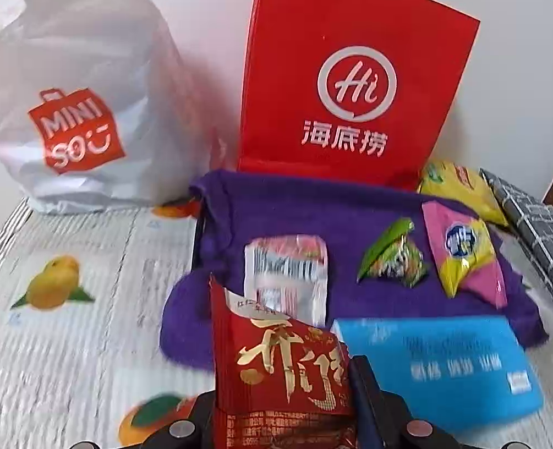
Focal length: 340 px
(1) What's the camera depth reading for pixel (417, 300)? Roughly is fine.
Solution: Looks like 30 cm.
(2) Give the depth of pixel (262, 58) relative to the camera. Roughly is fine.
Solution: That's 31 cm.
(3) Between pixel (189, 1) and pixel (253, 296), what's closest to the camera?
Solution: Pixel (253, 296) is the nearer one.
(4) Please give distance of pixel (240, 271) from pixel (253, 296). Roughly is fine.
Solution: Looks like 5 cm.
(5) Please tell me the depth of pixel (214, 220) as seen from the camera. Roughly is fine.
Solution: Its depth is about 33 cm.
